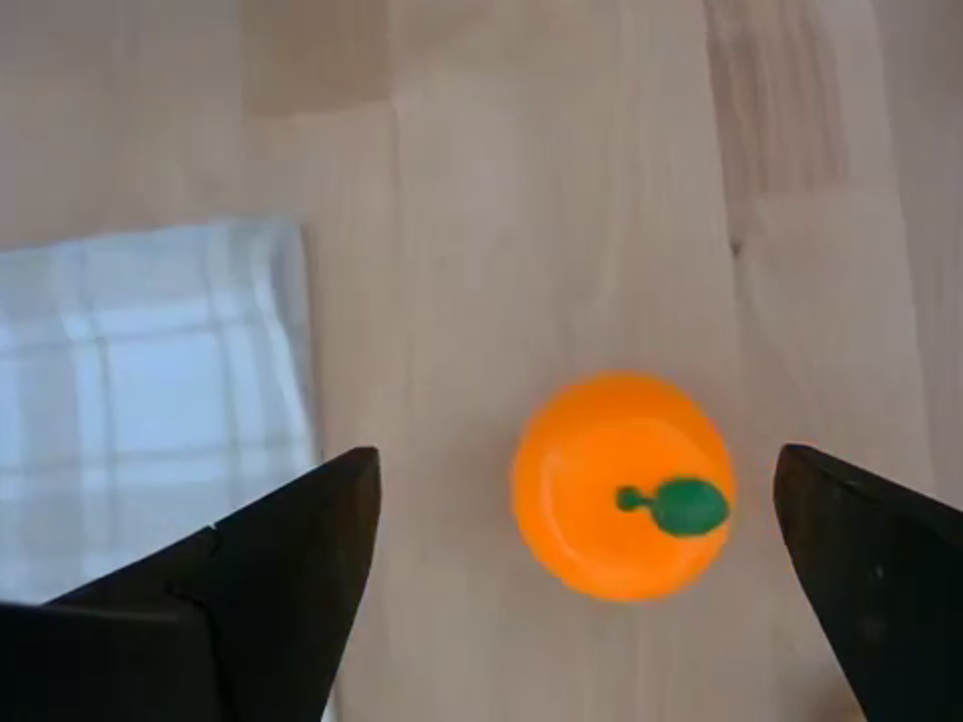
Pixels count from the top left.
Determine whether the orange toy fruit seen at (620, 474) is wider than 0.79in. yes
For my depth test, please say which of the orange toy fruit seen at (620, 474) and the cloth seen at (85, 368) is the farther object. the cloth
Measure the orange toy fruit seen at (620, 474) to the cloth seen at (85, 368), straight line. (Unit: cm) 16cm
